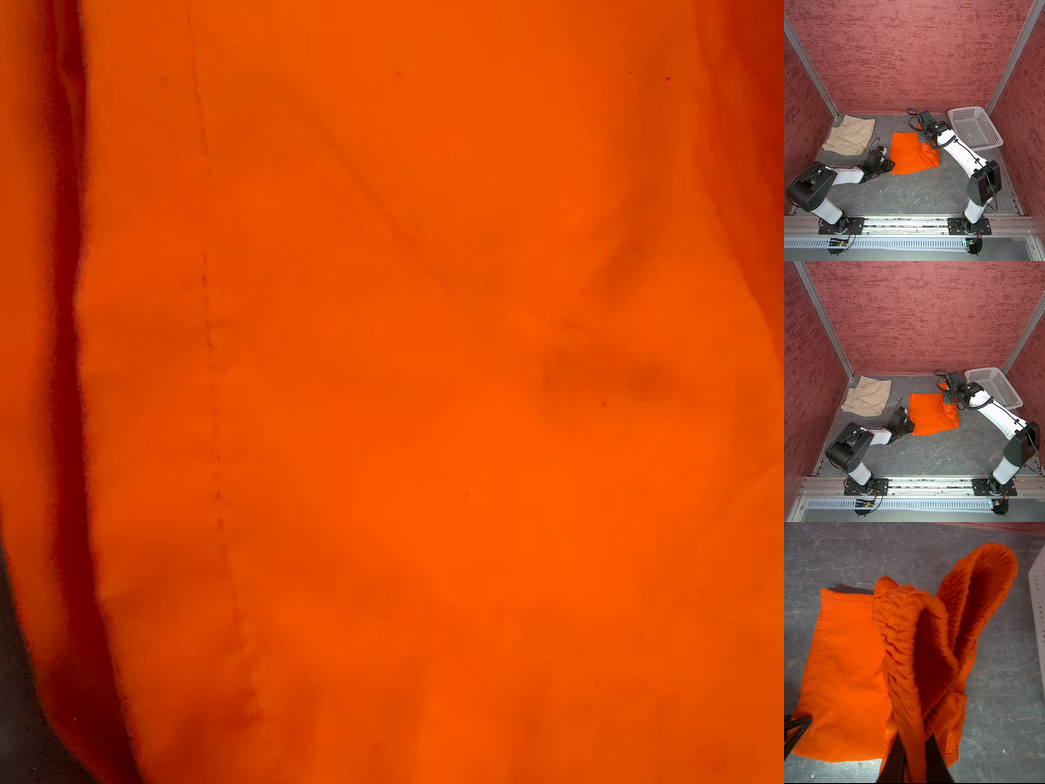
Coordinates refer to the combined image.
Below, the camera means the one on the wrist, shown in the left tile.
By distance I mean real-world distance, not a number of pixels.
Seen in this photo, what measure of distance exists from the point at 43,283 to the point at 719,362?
0.482 ft

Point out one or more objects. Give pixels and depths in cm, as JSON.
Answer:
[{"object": "orange shorts", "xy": [446, 390], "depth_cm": 12.5}]

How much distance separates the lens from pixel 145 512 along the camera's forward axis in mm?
86

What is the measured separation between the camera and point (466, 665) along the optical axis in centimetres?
11.6

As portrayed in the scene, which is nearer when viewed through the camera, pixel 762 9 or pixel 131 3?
pixel 131 3

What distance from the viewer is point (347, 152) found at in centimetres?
12.5

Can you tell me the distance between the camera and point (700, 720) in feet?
0.50

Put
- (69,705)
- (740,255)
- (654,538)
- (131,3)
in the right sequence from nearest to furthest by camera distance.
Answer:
(69,705), (131,3), (654,538), (740,255)

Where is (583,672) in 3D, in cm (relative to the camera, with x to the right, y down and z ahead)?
(3.2, 4.7, 13.5)

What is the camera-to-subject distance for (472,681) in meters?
0.12

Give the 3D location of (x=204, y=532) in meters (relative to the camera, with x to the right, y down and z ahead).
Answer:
(-0.025, 0.017, 0.090)

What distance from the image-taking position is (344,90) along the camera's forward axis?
5.04 inches

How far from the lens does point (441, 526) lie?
119 millimetres

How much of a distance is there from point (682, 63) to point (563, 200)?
2.41 inches

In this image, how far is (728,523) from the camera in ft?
0.57

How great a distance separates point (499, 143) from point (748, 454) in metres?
0.09

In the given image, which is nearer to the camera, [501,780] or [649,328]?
[501,780]

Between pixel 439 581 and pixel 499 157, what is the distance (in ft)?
0.26
